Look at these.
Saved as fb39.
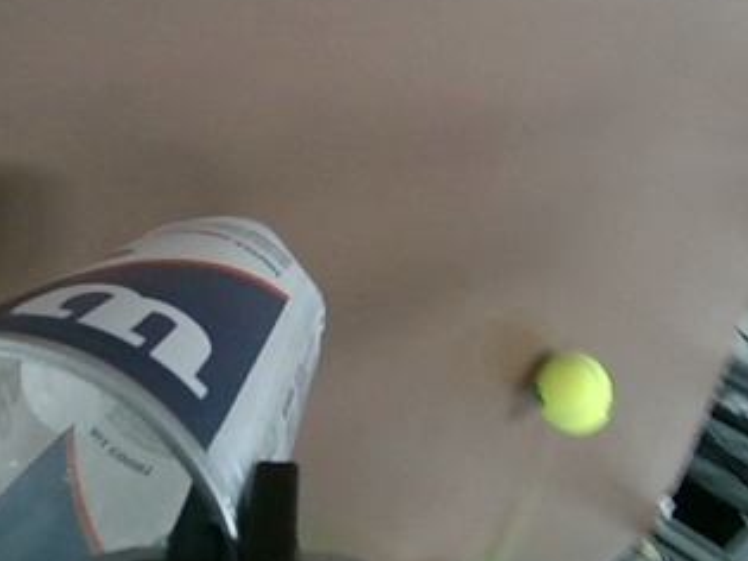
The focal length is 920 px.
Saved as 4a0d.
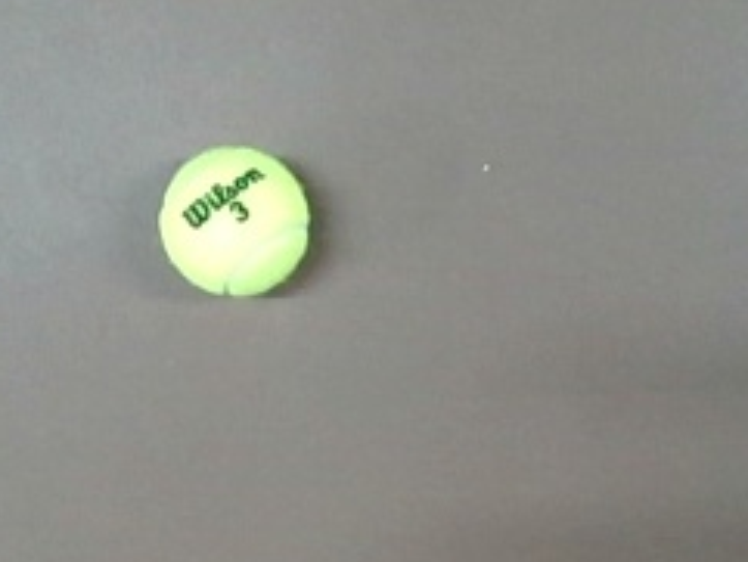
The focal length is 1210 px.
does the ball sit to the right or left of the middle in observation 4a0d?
left
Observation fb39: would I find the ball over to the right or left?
right
